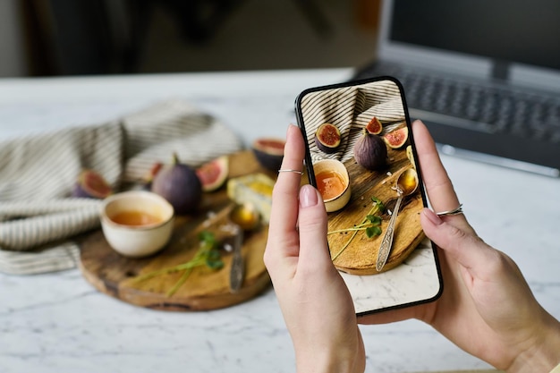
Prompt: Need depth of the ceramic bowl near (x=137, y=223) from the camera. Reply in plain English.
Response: 97 centimetres from the camera.

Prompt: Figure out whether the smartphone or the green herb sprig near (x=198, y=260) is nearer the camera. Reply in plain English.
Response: The smartphone is nearer the lens.

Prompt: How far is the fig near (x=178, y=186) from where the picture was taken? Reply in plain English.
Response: About 99 centimetres.

